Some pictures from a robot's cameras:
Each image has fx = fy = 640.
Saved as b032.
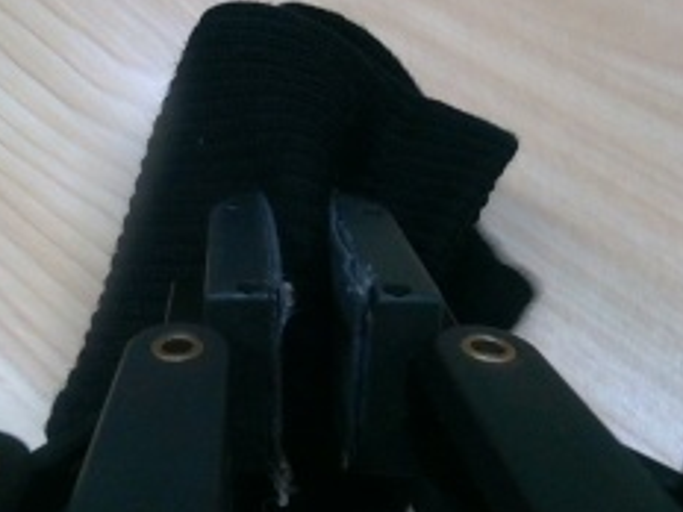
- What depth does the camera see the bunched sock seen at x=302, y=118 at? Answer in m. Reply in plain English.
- The camera is separated from the bunched sock seen at x=302, y=118 by 0.103 metres.
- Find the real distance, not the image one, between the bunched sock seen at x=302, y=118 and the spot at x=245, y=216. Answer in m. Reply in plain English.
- Measured point to point, the bunched sock seen at x=302, y=118 and the spot at x=245, y=216 are 0.021 metres apart.
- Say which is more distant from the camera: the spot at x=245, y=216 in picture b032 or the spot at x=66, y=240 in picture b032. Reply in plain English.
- Between the spot at x=245, y=216 in picture b032 and the spot at x=66, y=240 in picture b032, the greater distance from the camera belongs to the spot at x=66, y=240 in picture b032.
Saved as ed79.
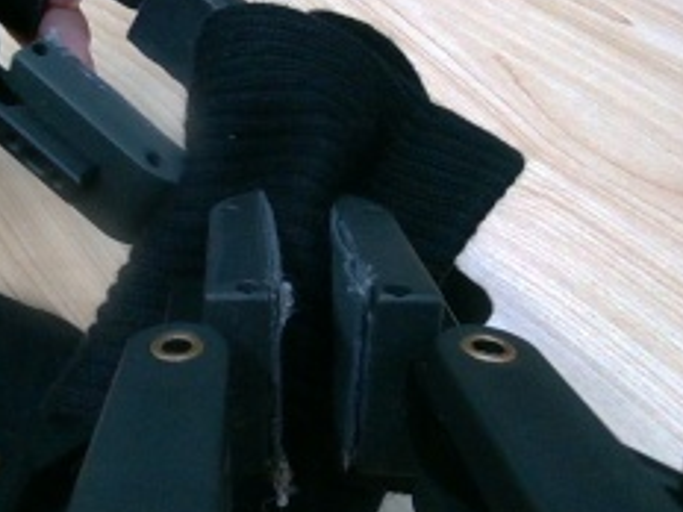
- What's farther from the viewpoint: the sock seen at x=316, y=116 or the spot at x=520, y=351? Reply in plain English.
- Of the sock seen at x=316, y=116 and the spot at x=520, y=351, the one with the larger depth is the sock seen at x=316, y=116.
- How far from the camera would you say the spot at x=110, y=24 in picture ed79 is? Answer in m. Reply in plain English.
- From the look of it, the spot at x=110, y=24 in picture ed79 is 0.293 metres from the camera.
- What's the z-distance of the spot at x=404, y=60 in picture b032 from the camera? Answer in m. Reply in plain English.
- The spot at x=404, y=60 in picture b032 is at a depth of 0.171 metres.
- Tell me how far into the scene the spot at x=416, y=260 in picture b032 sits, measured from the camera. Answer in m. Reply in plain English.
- The depth of the spot at x=416, y=260 in picture b032 is 0.084 metres.
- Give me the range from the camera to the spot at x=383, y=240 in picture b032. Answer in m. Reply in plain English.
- The estimated depth of the spot at x=383, y=240 in picture b032 from the camera is 0.090 metres.
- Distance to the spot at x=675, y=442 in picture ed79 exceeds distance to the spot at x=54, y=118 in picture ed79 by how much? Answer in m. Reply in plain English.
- Along the optical axis, the spot at x=675, y=442 in picture ed79 is offset behind the spot at x=54, y=118 in picture ed79 by 0.102 metres.
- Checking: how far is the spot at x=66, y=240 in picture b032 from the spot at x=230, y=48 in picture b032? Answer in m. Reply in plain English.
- The Euclidean distance from the spot at x=66, y=240 in picture b032 to the spot at x=230, y=48 in picture b032 measures 0.069 metres.
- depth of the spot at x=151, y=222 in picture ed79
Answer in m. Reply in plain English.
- Looking through the camera, the spot at x=151, y=222 in picture ed79 is about 0.096 metres away.
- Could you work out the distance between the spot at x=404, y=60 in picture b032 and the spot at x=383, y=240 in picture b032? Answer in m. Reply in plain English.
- Going straight from the spot at x=404, y=60 in picture b032 to the spot at x=383, y=240 in picture b032 covers 0.096 metres.
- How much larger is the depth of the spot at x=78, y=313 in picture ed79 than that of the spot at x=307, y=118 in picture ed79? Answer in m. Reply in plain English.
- Relative to the spot at x=307, y=118 in picture ed79, the spot at x=78, y=313 in picture ed79 is further back by 0.116 metres.
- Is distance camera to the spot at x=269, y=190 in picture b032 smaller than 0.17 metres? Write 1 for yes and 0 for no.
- 1
